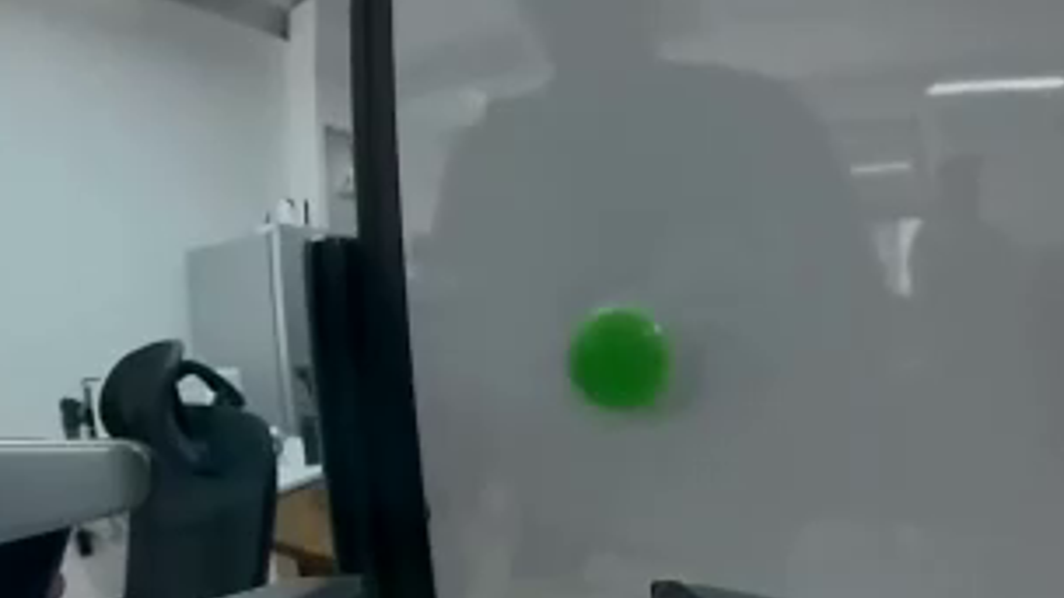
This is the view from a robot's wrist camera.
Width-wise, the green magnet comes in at 0.030 m.
